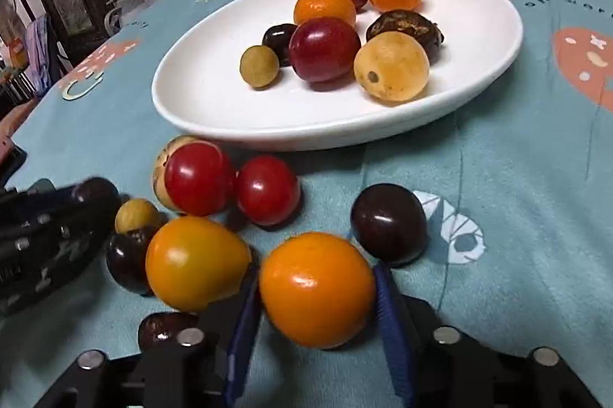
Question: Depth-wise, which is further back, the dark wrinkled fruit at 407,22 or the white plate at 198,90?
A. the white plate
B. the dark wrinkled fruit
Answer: A

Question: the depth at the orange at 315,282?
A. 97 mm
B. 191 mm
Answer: A

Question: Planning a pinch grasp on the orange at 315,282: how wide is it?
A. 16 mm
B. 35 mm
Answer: B

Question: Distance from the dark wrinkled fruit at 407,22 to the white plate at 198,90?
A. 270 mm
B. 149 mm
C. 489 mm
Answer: B

